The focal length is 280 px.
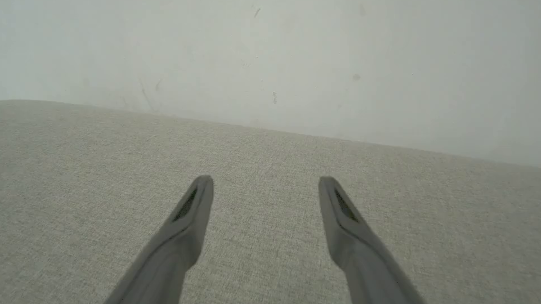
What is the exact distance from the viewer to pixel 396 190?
23.0 centimetres

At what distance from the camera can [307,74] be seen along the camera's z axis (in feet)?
1.415

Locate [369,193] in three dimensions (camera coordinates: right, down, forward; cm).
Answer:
(8.1, 3.4, 22.6)

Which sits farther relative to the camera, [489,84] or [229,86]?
[229,86]

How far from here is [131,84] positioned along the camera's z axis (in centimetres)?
54.4

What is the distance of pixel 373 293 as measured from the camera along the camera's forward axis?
6.4 cm

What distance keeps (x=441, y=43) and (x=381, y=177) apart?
0.231m

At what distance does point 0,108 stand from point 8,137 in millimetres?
159

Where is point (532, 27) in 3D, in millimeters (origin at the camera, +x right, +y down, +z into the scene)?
(309, -147, 323)

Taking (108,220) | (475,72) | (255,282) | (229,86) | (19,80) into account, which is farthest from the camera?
(19,80)

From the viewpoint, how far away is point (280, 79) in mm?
448

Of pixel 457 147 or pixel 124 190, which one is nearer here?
pixel 124 190

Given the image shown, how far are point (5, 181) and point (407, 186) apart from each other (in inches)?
13.75

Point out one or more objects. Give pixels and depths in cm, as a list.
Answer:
- pale wall (268, 31): 41.9 cm

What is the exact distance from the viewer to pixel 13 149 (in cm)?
28.6

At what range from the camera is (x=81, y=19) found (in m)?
0.505

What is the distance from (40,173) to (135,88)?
13.43 inches

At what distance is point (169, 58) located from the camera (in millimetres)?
490
